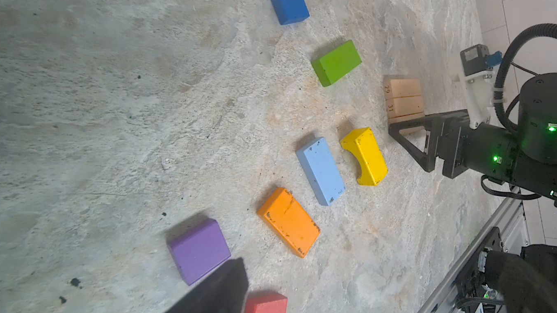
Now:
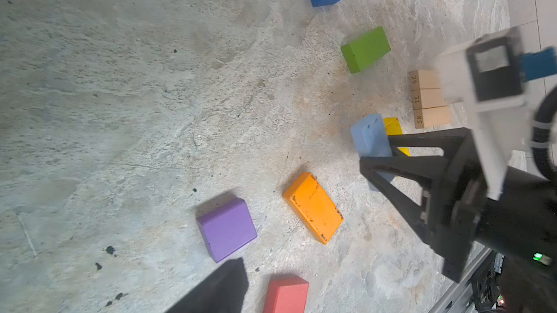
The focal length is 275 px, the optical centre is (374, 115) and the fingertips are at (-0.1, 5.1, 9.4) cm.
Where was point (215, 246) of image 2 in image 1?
[187, 268]
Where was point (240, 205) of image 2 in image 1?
[213, 226]
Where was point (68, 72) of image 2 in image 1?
[25, 105]
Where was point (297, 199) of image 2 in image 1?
[272, 215]
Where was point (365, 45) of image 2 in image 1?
[336, 59]
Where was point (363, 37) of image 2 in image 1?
[333, 51]
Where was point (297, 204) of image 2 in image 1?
[272, 220]
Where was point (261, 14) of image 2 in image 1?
[228, 35]
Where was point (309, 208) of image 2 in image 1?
[284, 223]
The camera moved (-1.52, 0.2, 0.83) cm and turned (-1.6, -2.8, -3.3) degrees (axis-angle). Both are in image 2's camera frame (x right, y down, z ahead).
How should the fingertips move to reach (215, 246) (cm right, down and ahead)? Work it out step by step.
In image 1: (187, 268)
Lens distortion: small
Corrected for the turn = (187, 268) rotated by (1.6, 2.8, 3.3) degrees = (201, 243)
Disparity in x = 201 − 215 = -14 px
Pixels from centre = 201 − 374 = -173 px
Depth = (focal length × move right − pixels from centre × move ahead) ÷ disparity = (275 × (-1.52) − (-173) × 0.83) ÷ (-14) = (-418 − (-143.59)) ÷ (-14) = -274.41 ÷ (-14) = 19.6 cm
Right of the camera ≈ -11.3 cm
Down from the camera ≈ 8.6 cm
From the fingertips = (right, down, depth) − fingertips = (-11.3, 8.6, 19.6) − (-0.1, 5.1, 9.4) = (-11.2, 3.5, 10.2) cm
Between the fingers? no
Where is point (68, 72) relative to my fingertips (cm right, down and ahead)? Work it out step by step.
In image 1: (25, 105)
Lens distortion: small
Corrected for the turn = (25, 105) rotated by (1.6, 2.8, 3.3) degrees = (59, 79)
Disparity in x = 59 − 68 = -9 px, too small to triangulate
Estimated depth ≈ 15.4 cm
Right of the camera = (x − centre x) × depth ÷ focal length = (68 − 374) × 15.4 ÷ 275 = -17.1 cm
Down from the camera = (y − centre y) × depth ÷ focal length = (72 − 115) × 15.4 ÷ 275 = -2.4 cm
From the fingertips = (right, down, depth) − fingertips = (-17.1, -2.4, 15.4) − (-0.1, 5.1, 9.4) = (-17.0, -7.5, 6.0) cm
Between the fingers? no
